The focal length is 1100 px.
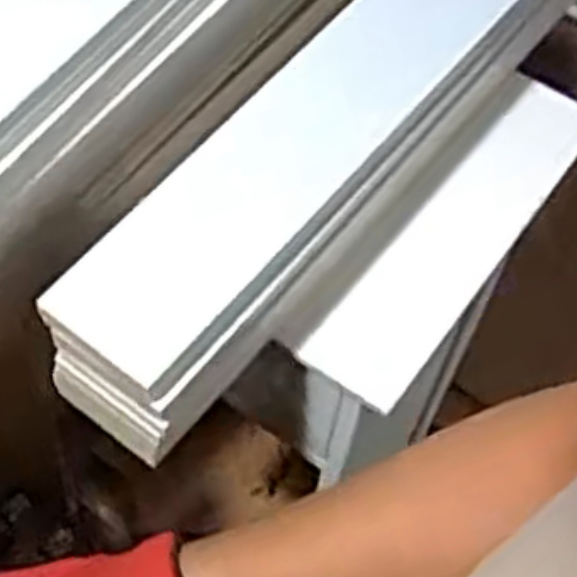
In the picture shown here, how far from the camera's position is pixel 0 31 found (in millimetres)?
611

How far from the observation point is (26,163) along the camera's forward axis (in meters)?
0.577

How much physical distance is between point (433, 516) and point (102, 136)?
0.931 ft

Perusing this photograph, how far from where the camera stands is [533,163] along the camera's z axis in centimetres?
80.4

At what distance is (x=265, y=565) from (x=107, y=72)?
0.923ft

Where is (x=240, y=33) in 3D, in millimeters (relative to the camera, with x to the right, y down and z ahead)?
(-31, -162, 699)

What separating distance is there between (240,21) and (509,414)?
12.52 inches

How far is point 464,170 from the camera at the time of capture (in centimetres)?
79.1

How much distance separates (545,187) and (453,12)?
0.142 meters

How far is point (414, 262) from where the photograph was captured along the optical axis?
0.754m

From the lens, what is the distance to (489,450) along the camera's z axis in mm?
511

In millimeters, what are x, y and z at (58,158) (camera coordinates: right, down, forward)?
(-128, -72, 601)

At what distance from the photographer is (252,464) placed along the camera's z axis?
1.202 meters

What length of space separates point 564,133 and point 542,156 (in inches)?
1.08

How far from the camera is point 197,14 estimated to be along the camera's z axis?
2.124ft

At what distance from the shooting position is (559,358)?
5.368ft

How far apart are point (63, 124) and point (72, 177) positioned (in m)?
0.043

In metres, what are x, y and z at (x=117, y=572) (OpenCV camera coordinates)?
(-0.083, 0.138, 0.523)
